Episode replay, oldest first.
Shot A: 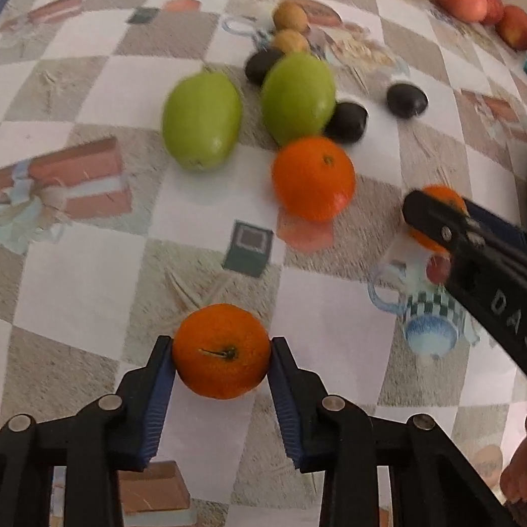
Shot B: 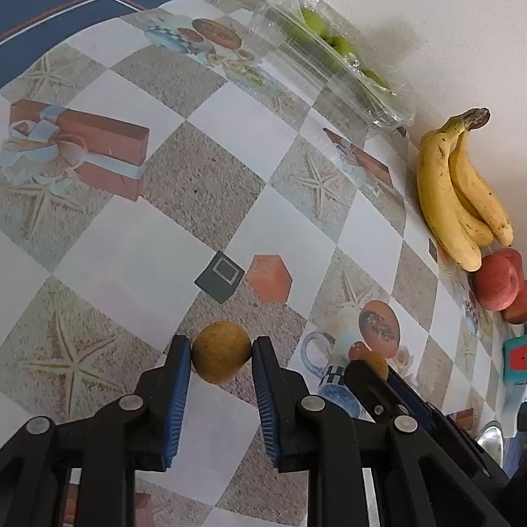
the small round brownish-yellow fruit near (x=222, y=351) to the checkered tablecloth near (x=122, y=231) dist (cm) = 7.9
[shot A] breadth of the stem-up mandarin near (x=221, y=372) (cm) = 3.4
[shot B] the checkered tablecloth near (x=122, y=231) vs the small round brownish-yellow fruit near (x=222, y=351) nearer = small round brownish-yellow fruit
